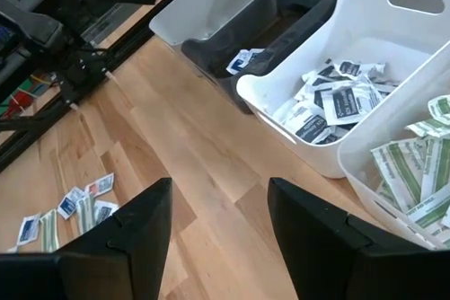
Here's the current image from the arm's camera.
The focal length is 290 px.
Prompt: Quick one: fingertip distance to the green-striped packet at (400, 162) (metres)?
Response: 0.204

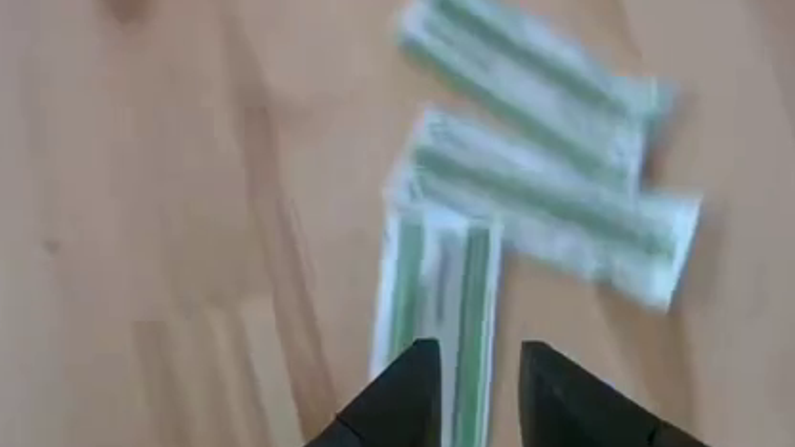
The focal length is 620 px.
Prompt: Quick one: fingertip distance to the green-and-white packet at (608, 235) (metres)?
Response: 0.102

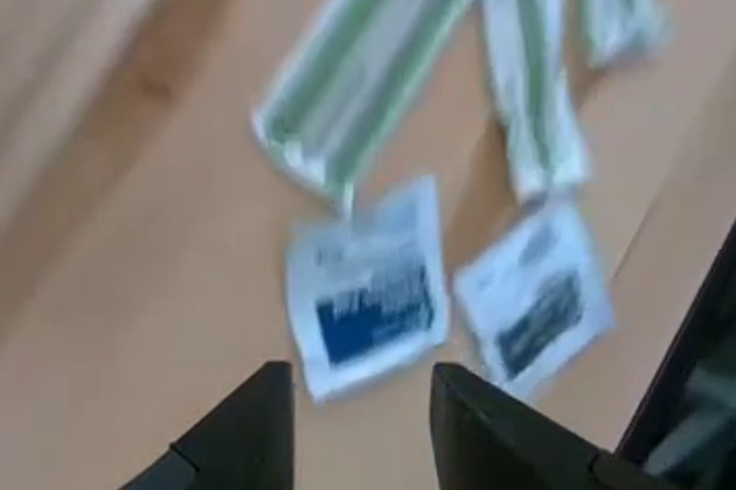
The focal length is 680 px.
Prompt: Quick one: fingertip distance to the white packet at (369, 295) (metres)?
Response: 0.088

